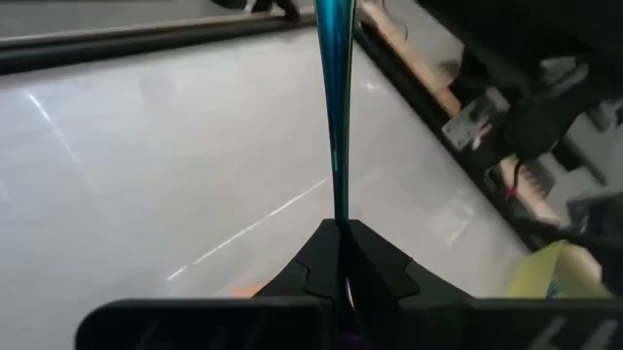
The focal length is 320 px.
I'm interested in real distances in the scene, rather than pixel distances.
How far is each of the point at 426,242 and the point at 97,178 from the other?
388 mm

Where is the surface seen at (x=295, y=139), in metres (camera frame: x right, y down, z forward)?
(-0.024, -0.049, 0.405)

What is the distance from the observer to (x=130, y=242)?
25.9 centimetres

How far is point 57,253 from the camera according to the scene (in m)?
0.233

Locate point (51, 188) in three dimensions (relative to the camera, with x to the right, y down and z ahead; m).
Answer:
(-0.212, 0.008, 0.251)

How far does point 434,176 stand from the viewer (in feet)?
1.712

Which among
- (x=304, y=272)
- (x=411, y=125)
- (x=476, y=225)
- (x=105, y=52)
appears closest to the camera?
(x=304, y=272)

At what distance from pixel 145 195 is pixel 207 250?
7.4 cm

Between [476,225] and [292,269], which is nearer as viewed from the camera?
[292,269]

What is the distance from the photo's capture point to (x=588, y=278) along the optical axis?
516mm

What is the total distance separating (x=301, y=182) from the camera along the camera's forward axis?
1.232 ft

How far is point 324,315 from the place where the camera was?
0.116ft

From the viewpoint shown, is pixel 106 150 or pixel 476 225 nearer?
pixel 106 150

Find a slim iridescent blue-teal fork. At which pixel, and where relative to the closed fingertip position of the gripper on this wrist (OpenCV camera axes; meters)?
[334,107], offset (-0.005, -0.038, -0.023)

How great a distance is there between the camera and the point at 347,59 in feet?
0.277

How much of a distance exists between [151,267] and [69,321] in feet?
0.198

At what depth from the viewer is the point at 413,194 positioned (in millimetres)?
471

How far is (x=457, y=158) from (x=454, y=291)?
0.573 m
